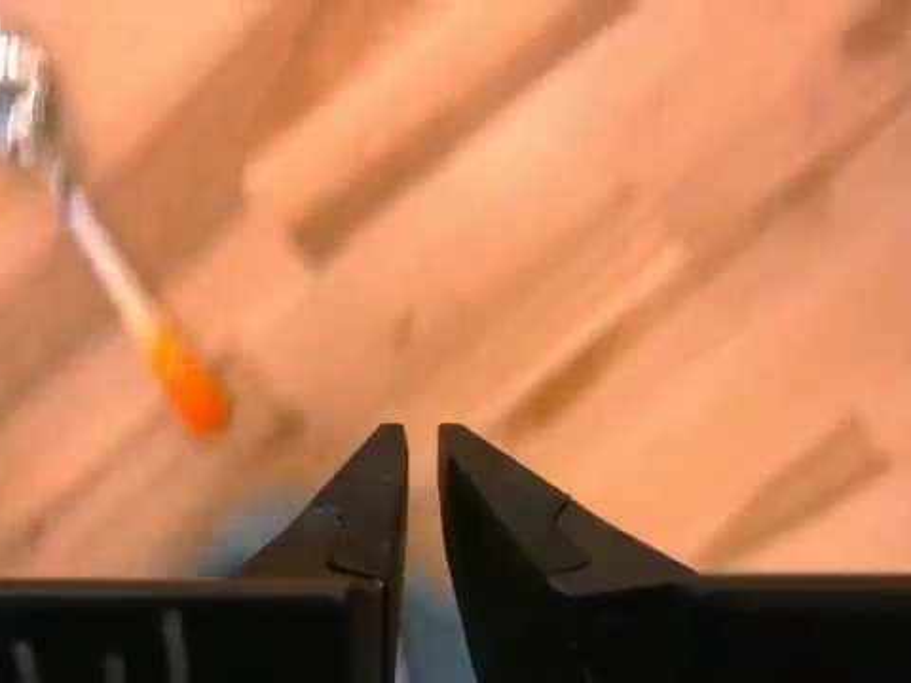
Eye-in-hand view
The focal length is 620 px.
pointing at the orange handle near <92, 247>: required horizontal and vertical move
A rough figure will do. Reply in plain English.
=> I'd say 11 centimeters to the left and 1 centimeter up.
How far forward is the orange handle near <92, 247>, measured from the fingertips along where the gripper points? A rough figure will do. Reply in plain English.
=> 12 centimeters in the pointing direction.
